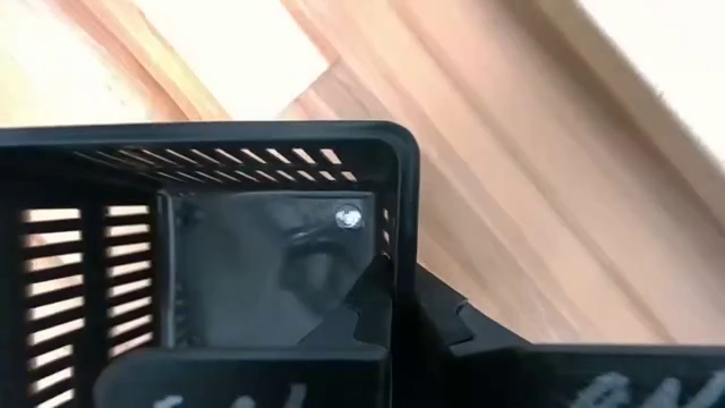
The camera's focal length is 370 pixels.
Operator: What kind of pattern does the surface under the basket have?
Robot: Wood-grain planks
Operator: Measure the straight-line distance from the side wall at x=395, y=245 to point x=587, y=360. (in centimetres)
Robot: around 5.4 centimeters
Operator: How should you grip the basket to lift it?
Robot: Close the gripper fingers firmly on either side of its rim and lift slowly, keeping it level.
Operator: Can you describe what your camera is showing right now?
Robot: A black plastic basket with slotted sides sits on a light wood-look surface, seen from above. The dark gripper fingers are at the bottom of the view, one on each side of the basket's wall. Bright light washes out parts of the surface near the top.
